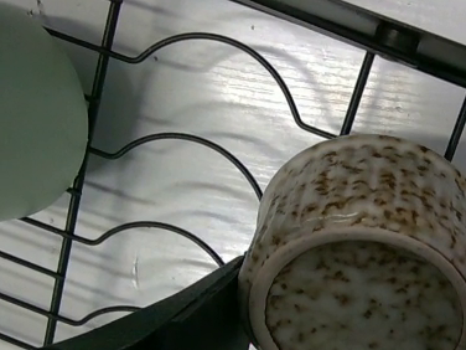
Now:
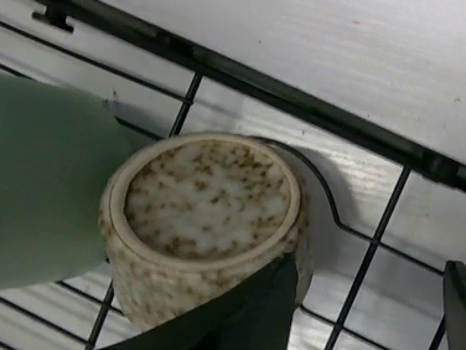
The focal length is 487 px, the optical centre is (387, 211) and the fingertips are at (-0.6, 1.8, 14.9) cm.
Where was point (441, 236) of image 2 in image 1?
[415, 127]
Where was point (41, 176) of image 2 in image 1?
out of view
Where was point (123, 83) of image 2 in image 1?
out of view
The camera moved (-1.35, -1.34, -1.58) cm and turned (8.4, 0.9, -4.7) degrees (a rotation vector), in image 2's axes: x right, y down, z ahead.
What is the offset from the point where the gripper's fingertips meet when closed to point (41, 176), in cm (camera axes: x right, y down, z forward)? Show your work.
In image 1: out of view, so can't triangulate
Depth ≈ 15.5 cm
Right of the camera ≈ -11.2 cm
Down from the camera ≈ -1.1 cm
Offset = (right, down, depth) - fingertips = (-11.2, -1.1, 15.5) - (-0.6, 1.8, 14.9) = (-10.6, -2.9, 0.6) cm
If I closed now, would that point be between the fingertips? no
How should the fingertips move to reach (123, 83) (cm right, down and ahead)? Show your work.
In image 1: out of view, so can't triangulate
Depth ≈ 21.6 cm
Right of the camera ≈ -11.9 cm
Down from the camera ≈ -5.7 cm
Offset = (right, down, depth) - fingertips = (-11.9, -5.7, 21.6) - (-0.6, 1.8, 14.9) = (-11.3, -7.5, 6.7) cm
If I closed now, would that point be between the fingertips? no
